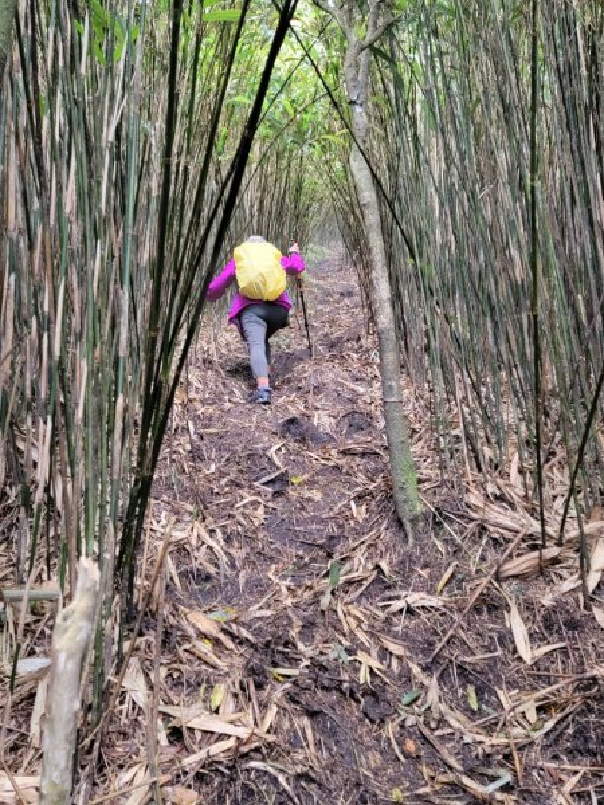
d(the tree trunk @ (388,349), pixel (575,113)) = 1.4m.
larger camera distance the tree trunk @ (388,349) or pixel (601,199) = The tree trunk @ (388,349).
est. distance pixel (588,209) to pixel (406,643) = 2.2m.
